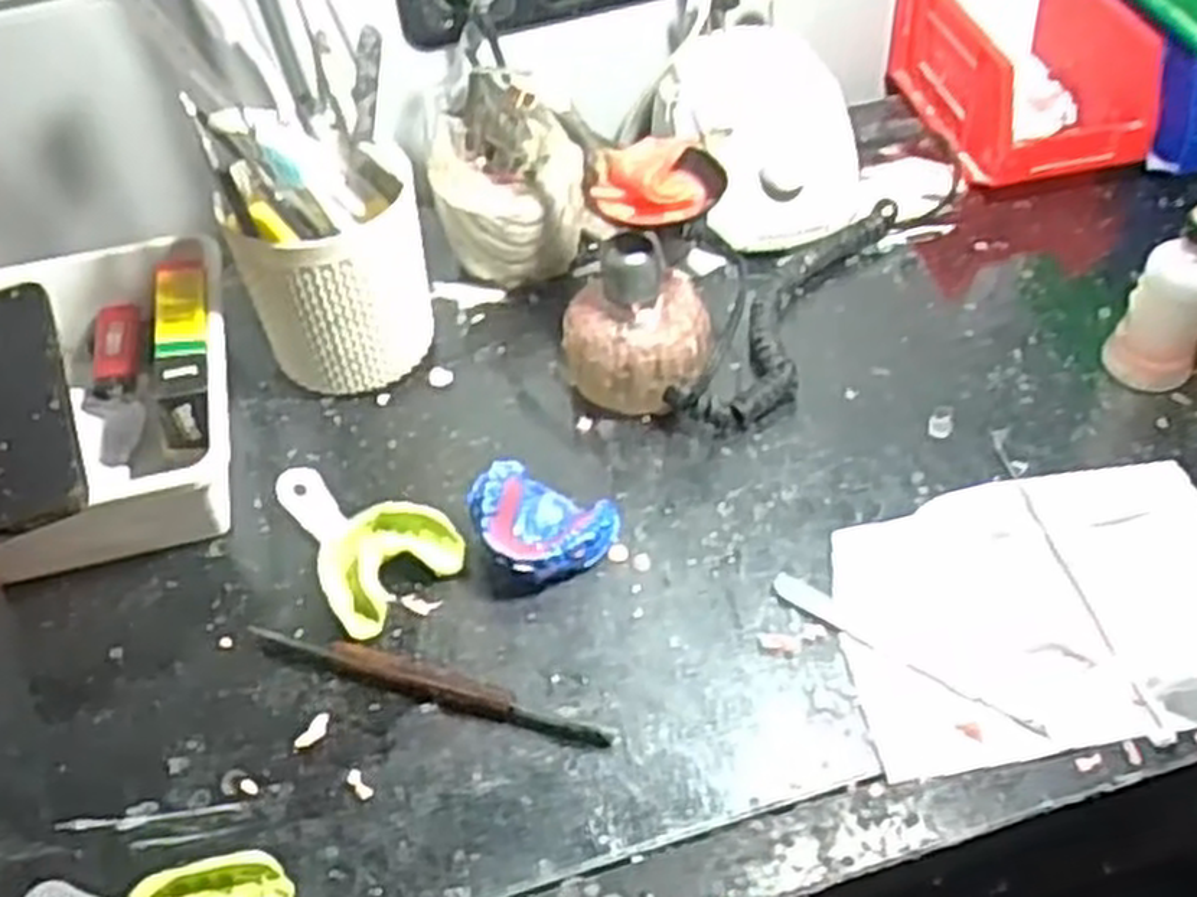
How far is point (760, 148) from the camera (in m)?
0.664
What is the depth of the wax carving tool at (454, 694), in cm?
50.0
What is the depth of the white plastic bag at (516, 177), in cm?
65.9
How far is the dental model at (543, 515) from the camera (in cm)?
53.9
